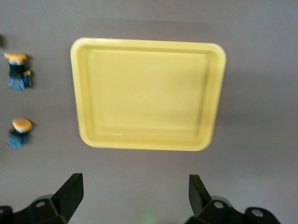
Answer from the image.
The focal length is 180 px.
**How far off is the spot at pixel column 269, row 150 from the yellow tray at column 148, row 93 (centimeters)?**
about 38 cm

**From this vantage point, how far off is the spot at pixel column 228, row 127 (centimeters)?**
about 47 cm

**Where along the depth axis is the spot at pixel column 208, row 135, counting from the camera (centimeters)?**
about 46 cm

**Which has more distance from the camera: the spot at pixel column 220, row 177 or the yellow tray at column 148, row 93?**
the spot at pixel column 220, row 177

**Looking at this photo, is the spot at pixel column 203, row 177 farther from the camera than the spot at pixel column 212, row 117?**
yes

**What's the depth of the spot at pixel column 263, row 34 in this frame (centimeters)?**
about 39 cm

